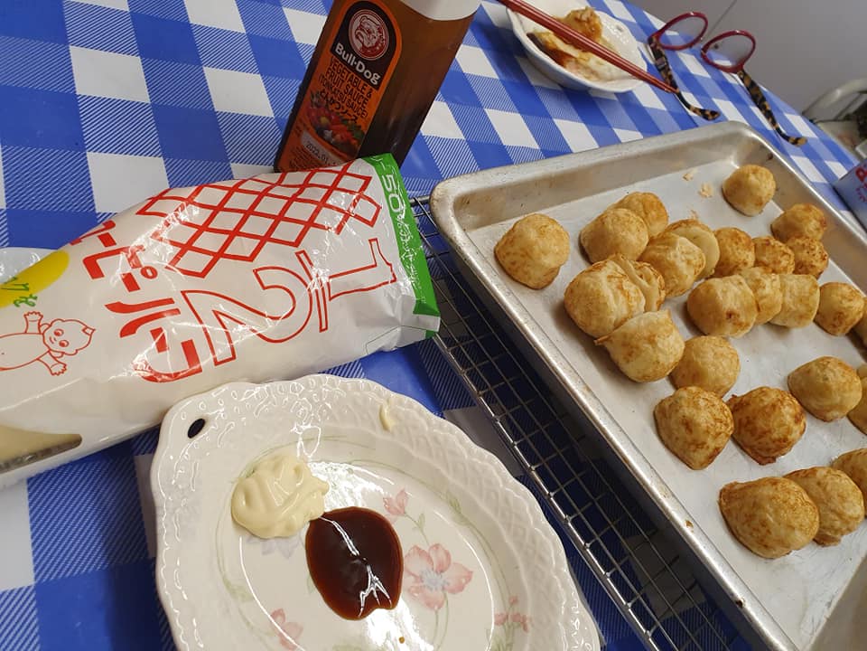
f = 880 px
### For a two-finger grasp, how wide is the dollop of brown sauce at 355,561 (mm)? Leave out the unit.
38

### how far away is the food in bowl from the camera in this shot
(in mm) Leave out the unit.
648

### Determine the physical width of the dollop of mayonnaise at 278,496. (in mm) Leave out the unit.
38

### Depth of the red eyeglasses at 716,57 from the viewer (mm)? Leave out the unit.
803

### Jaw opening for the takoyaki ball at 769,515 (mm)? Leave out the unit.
40

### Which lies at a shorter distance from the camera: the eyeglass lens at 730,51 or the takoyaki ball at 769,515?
takoyaki ball

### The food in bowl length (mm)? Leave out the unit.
68

